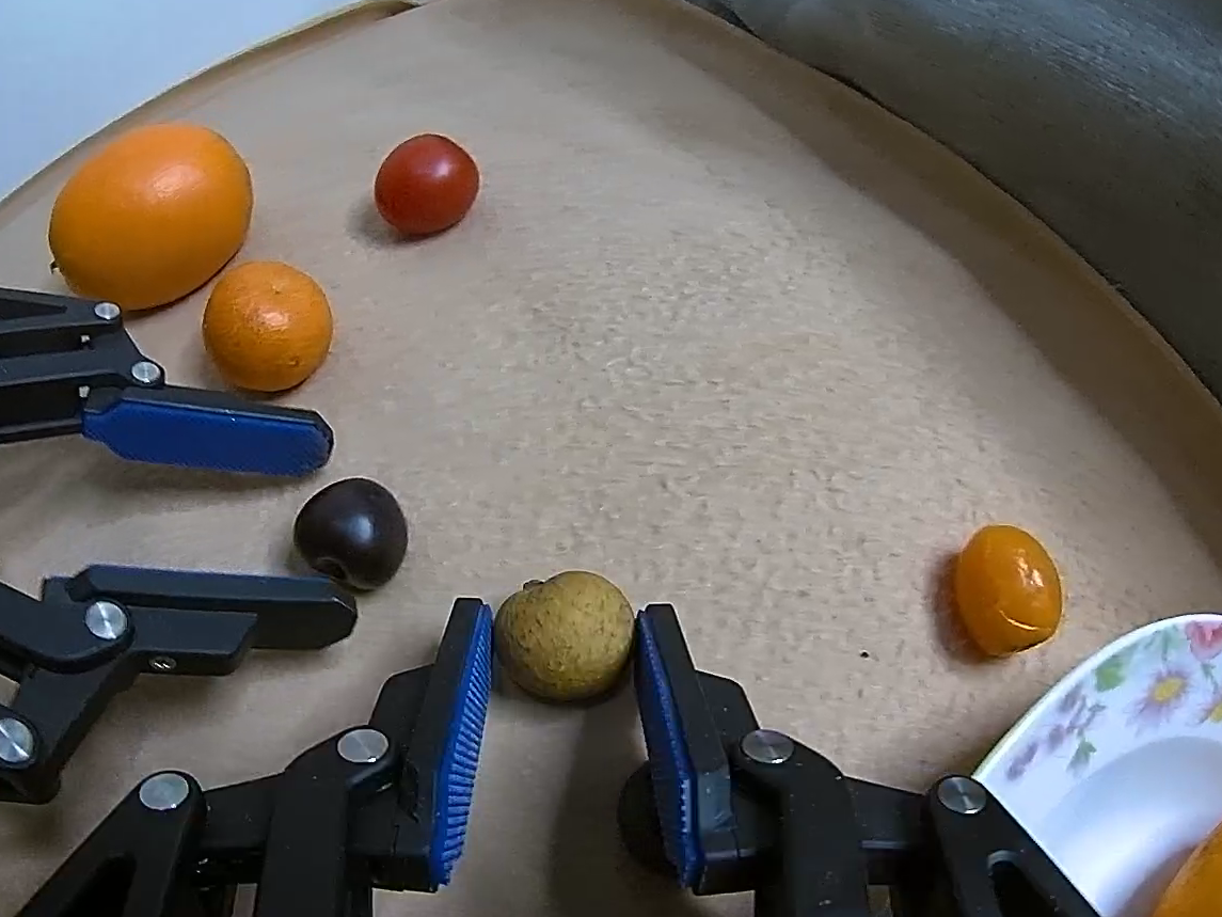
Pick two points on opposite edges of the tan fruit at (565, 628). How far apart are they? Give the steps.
Actual size ≈ 2.5 cm
Opposite edges: (565, 571), (565, 705)
Apparent size = 705 − 571 = 134 px
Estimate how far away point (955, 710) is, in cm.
11.1
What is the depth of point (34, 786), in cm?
6.5
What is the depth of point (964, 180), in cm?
16.9
